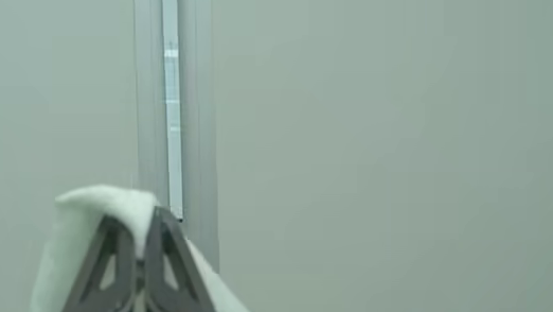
<question>Looking at this photo, what's the depth of the point at (182, 138), in mm?</question>
<answer>556 mm</answer>
<question>How far off is the point at (131, 44) from whoever took this picture, in mm?</question>
<answer>547 mm</answer>
<question>From the camera's point of view, is the point at (358, 200) or the point at (121, 156) farther away?</question>
<answer>the point at (358, 200)</answer>
<question>What's the length of the vector from the point at (182, 138) to the point at (335, 259), in mm?</question>
<answer>215 mm</answer>
<question>What is the true 3D distance from the point at (180, 130) to the point at (358, 200), in mm?</question>
<answer>216 mm</answer>
